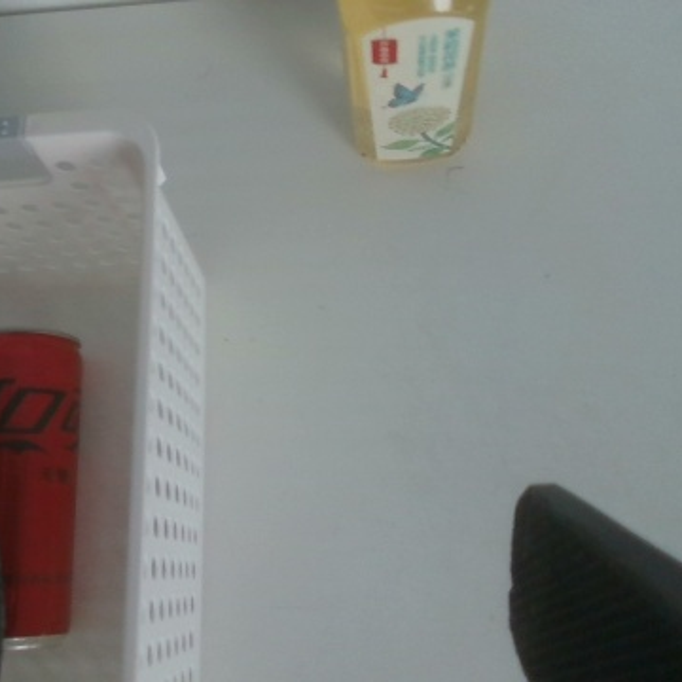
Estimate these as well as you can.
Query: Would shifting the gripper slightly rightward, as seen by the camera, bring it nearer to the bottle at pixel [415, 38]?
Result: yes
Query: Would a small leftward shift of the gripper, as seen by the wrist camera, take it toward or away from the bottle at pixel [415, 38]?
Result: away from
